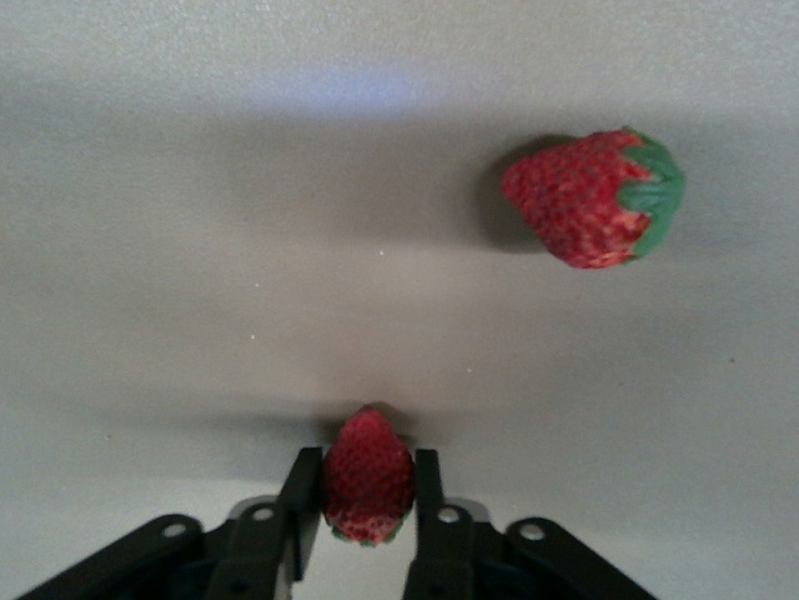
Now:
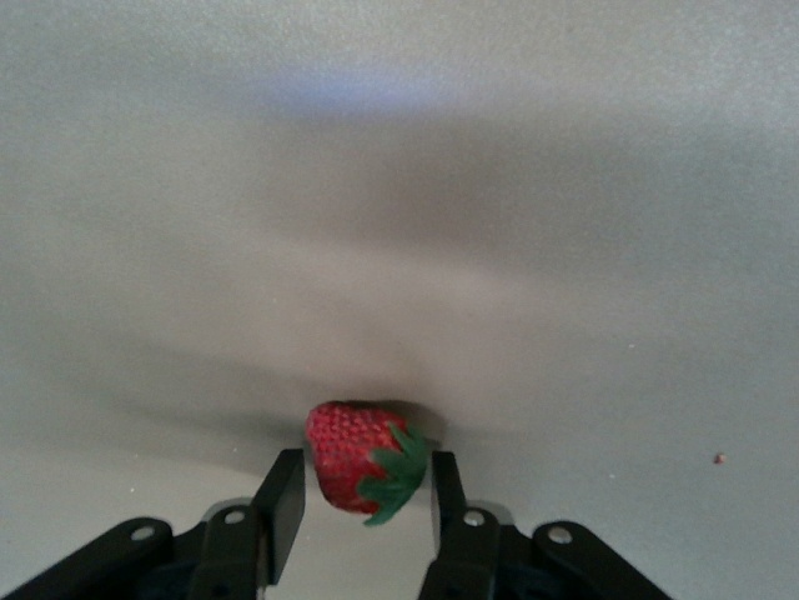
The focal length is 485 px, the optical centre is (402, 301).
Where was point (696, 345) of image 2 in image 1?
out of view
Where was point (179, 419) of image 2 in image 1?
[308, 220]
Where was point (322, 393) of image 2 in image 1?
[491, 147]
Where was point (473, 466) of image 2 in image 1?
[676, 232]
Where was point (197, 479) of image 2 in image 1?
[332, 308]
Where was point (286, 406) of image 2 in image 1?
[445, 176]
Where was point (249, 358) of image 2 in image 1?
[398, 107]
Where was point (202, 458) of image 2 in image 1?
[338, 274]
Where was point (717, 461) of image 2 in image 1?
out of view
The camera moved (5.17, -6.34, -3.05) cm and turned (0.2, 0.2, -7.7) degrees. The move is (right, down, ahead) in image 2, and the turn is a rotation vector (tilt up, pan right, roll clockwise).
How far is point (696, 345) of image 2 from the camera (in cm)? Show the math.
Match in image 1: out of view, so can't triangulate
Depth ≈ 13.8 cm
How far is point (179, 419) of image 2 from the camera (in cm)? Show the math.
Match in image 1: (308, 220)
Lens distortion: small
Without the rotation = (308, 220) rotated by (-0.2, -0.2, 7.7) degrees = (318, 210)
Shift in y = 210 - 419 = -209 px
Pixels from centre = 210 - 301 = -91 px
Depth = (focal length · move down - pixels from centre · move ahead) / shift = (485 · (-6.34) - (-91) · (-3.05)) / (-209) = (-3074.9 - 277.55) / (-209) = -3352.45 / (-209) = 16.0 cm
